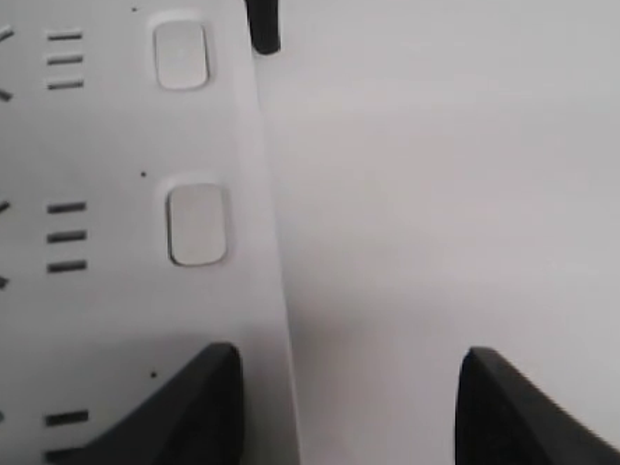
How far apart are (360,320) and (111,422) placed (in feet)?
0.200

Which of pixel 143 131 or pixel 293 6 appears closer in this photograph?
pixel 143 131

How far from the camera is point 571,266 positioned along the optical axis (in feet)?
0.549

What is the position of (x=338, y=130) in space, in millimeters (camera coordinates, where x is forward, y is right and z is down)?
(178, 7, -26)

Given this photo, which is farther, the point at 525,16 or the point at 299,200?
the point at 525,16

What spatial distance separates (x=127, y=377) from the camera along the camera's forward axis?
129 millimetres

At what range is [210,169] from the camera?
5.69 inches

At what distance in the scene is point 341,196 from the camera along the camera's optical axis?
6.77 inches

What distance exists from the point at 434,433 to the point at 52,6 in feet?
0.418

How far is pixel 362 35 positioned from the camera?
18.8 cm

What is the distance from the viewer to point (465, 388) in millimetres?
99

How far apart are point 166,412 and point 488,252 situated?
0.331 ft

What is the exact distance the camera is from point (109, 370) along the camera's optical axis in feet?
0.424

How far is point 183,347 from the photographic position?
0.432 feet

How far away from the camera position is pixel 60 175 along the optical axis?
142mm

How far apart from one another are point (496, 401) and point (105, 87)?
4.09 inches

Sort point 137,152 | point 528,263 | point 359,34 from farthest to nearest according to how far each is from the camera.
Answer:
point 359,34 → point 528,263 → point 137,152

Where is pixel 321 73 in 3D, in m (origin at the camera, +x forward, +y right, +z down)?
(0.184, 0.003, -0.042)

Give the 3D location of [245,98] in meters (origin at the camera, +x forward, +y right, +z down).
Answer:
(0.152, -0.014, -0.029)

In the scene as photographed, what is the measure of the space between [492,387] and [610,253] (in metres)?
0.086

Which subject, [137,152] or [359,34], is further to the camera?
[359,34]

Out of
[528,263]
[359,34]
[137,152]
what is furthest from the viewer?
[359,34]
